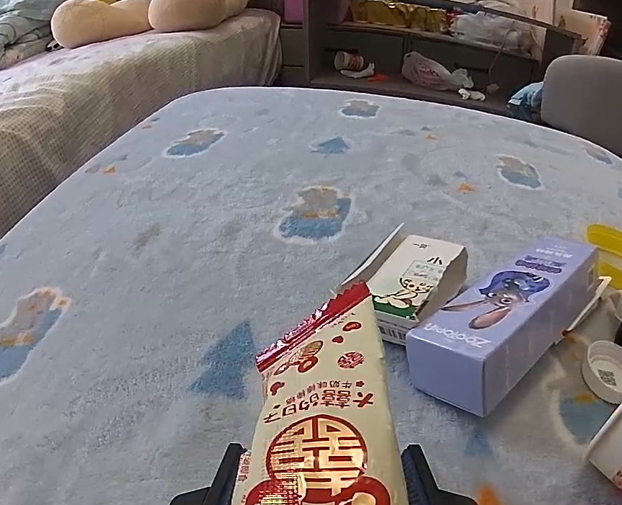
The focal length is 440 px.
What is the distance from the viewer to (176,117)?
556 mm

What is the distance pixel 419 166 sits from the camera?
0.422m

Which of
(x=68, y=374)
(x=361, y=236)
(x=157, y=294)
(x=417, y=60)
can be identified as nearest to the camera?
(x=68, y=374)

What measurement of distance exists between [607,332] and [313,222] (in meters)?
0.220

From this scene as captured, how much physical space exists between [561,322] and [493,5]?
5.465 feet

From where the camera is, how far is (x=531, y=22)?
3.390 feet

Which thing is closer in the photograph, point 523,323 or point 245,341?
point 523,323

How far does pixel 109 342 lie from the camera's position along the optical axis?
227 millimetres

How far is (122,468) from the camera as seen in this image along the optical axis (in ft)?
0.536

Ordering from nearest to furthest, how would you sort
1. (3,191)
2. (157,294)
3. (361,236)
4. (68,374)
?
(68,374), (157,294), (361,236), (3,191)

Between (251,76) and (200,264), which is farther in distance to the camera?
(251,76)

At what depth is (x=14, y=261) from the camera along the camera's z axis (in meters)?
0.300

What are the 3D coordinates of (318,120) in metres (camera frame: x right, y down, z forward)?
(0.009, -0.163, 0.528)

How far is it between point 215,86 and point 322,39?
528 millimetres

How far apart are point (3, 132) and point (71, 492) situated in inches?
20.01

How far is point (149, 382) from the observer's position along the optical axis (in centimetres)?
20.4

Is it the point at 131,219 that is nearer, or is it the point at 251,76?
the point at 131,219

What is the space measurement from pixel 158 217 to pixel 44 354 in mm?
148

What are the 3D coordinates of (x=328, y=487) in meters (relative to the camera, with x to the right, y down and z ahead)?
(0.003, 0.046, 0.079)

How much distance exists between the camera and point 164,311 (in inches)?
9.75

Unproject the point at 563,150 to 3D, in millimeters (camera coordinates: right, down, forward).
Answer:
(337, -157, 529)

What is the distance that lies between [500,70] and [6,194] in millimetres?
1527

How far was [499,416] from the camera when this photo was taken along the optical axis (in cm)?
18.9
